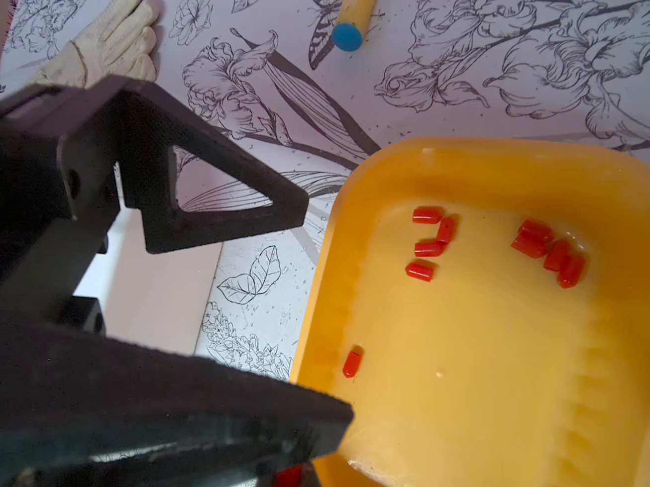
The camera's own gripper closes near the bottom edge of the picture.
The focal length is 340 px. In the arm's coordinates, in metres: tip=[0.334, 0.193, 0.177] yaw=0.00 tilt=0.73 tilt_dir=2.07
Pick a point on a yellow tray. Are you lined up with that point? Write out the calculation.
Yellow tray: pixel (488, 477)
Going straight down, the gripper lands at: (286, 483)
Offset right in the picture ≈ 0.068 m
Offset up in the picture ≈ -0.039 m
Picture right, in the arm's axes = (cos(yaw), sin(yaw)) = (cos(0.00), sin(0.00)) = (1.000, 0.000)
Picture up, in the arm's axes = (-sin(yaw), cos(yaw)) = (0.000, 1.000)
Move = offset right × picture right + offset up × picture up = 0.068 × (1.000, 0.000) + (-0.039) × (0.000, 1.000) = (0.068, -0.039) m
New position = tip + move = (0.334, 0.193) + (0.068, -0.039) = (0.402, 0.154) m
Distance to move = √(0.068² + (-0.039)²) = 0.078 m
Lined up (within 0.02 m)? 0.078 ≥ 0.02, so no
